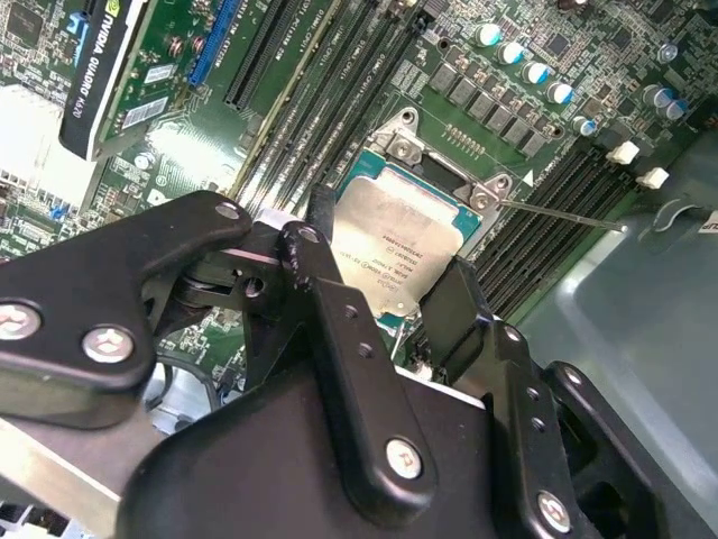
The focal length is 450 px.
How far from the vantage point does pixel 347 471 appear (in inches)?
2.38

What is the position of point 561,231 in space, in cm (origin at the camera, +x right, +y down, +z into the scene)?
(10.5, -1.8, 22.8)

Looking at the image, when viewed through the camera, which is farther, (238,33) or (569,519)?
(238,33)

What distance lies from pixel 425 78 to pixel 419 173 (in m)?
0.042

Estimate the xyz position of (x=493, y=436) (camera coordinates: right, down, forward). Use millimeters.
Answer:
(26, 32, 84)

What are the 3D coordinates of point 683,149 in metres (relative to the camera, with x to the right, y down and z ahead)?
(0.157, -0.056, 0.211)

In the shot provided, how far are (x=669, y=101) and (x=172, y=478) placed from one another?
234 mm

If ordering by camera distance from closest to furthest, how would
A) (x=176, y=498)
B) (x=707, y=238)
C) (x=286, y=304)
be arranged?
1. (x=176, y=498)
2. (x=286, y=304)
3. (x=707, y=238)

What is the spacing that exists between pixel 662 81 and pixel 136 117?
220mm

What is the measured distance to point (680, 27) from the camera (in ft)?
0.614

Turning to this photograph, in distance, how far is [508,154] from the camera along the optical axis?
0.693 ft

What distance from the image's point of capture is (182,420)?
1.015 feet

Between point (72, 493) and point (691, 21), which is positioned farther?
point (691, 21)

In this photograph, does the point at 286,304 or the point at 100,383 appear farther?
the point at 286,304

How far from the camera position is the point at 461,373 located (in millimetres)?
119

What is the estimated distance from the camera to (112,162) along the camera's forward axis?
21.1 cm

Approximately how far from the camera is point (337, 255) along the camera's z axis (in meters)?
0.144

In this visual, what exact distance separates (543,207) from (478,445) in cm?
16.8

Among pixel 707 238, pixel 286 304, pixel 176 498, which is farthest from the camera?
pixel 707 238

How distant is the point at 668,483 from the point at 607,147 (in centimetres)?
14.6

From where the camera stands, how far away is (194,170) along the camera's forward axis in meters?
0.213

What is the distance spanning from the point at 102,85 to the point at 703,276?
22.9 cm

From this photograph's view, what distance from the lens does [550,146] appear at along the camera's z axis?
0.688 ft
